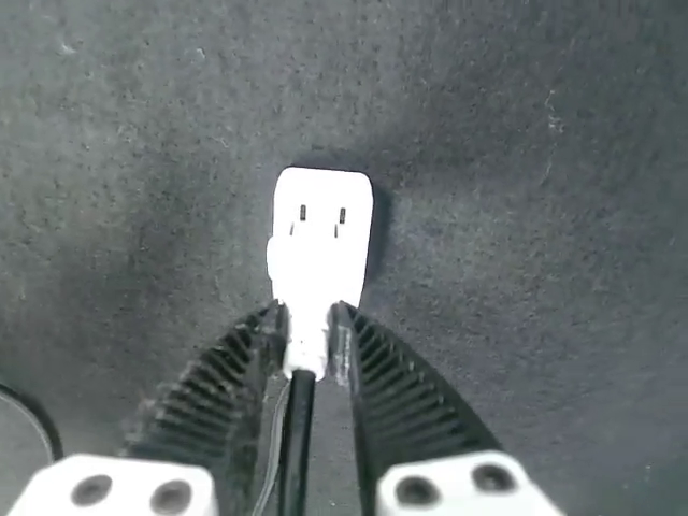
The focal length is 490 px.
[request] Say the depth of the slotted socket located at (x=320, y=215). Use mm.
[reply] Approximately 148 millimetres.
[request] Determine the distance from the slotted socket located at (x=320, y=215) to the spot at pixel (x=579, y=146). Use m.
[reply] Approximately 0.083 metres.
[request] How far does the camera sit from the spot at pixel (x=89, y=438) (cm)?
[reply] Approximately 22.7 centimetres.
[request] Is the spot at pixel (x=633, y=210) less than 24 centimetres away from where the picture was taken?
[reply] Yes.
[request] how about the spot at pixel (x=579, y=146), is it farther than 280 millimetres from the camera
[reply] No.
